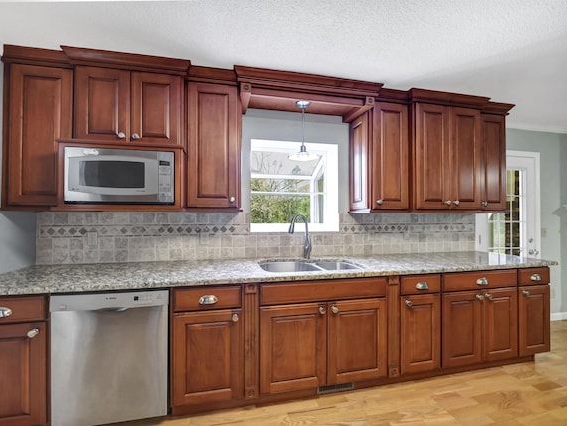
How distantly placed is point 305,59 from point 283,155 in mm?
927

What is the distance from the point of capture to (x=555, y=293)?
12.6ft

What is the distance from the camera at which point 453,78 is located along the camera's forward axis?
8.19 ft

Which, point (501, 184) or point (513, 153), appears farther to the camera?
point (513, 153)

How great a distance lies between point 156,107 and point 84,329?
1483mm

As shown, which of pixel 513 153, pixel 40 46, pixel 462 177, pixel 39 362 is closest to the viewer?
pixel 39 362

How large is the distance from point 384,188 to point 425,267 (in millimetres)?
738

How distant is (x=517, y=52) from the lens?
2106 mm

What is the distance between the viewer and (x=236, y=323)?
74.7 inches

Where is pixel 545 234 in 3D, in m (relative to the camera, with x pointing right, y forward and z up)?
(3.17, 3.82, -0.27)

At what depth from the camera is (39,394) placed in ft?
5.28

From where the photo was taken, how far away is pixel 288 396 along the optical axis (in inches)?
80.9

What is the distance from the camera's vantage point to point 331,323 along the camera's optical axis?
81.3 inches

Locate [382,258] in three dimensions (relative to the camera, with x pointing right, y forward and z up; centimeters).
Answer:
(88, 275, -41)

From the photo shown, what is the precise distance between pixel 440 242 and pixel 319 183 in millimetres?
1429

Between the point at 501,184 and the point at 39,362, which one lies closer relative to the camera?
the point at 39,362

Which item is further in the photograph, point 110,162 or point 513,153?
point 513,153

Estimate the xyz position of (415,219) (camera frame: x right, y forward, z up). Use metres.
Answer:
(1.32, 3.12, -0.07)

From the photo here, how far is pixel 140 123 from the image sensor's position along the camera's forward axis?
2.04 meters

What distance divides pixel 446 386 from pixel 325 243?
140 centimetres

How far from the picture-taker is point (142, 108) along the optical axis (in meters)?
2.06

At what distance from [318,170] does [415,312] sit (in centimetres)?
150

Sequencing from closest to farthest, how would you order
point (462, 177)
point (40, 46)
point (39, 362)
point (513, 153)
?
point (39, 362) → point (40, 46) → point (462, 177) → point (513, 153)
